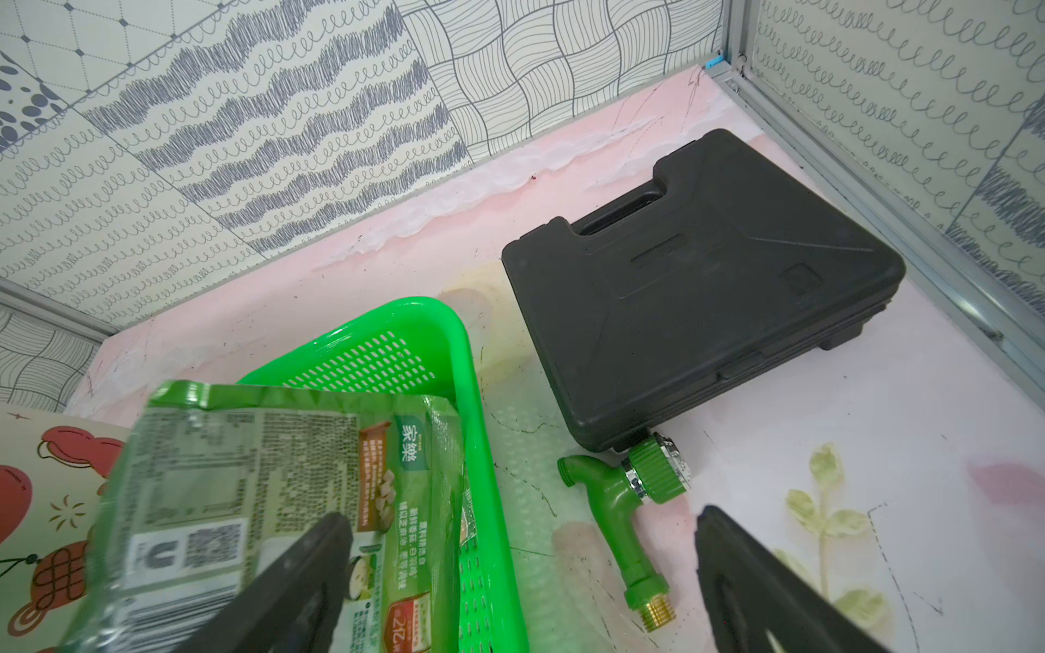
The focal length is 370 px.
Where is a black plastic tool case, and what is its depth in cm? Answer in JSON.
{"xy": [716, 273], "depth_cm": 25.8}
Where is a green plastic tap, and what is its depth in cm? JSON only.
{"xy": [651, 474], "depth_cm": 23.6}
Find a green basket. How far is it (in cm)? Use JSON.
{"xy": [400, 350], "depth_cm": 32.9}
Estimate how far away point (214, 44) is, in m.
0.42
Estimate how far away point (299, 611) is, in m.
0.07
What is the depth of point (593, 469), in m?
0.26
